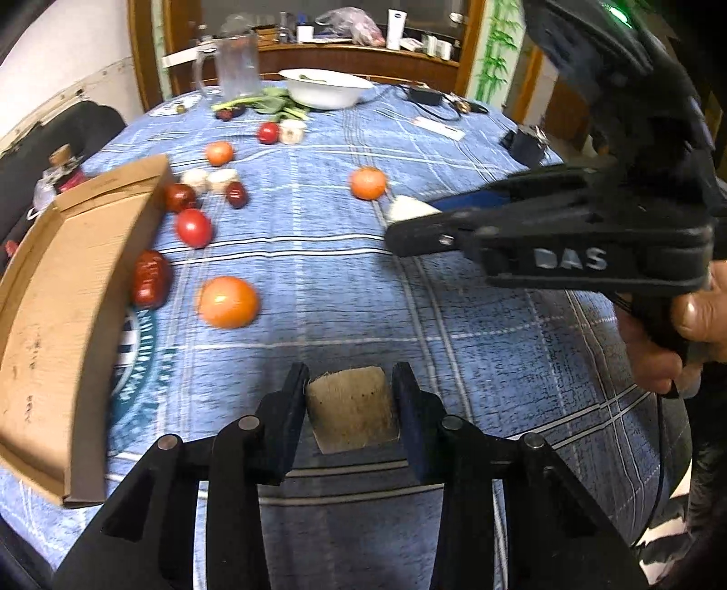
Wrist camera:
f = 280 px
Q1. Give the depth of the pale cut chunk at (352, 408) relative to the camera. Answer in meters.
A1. approx. 0.096 meters

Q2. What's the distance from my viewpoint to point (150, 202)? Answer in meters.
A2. approx. 0.179 meters

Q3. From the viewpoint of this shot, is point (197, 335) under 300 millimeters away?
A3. yes

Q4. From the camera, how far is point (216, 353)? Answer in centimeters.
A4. approx. 14.6 centimeters

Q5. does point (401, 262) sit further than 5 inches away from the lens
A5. yes

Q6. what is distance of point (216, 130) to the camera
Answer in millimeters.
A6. approx. 333 millimeters

